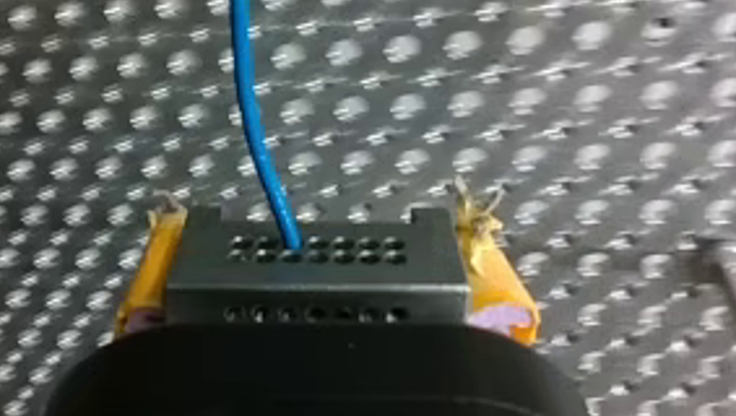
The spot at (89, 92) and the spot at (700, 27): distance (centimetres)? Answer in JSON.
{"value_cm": 21.4}
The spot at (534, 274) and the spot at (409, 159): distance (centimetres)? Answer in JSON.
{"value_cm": 7.1}
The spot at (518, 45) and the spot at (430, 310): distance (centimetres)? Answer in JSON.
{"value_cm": 17.1}
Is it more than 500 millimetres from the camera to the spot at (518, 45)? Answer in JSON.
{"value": false}
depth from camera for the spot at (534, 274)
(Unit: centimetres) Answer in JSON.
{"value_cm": 30.7}
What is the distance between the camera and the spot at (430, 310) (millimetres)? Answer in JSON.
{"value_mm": 107}
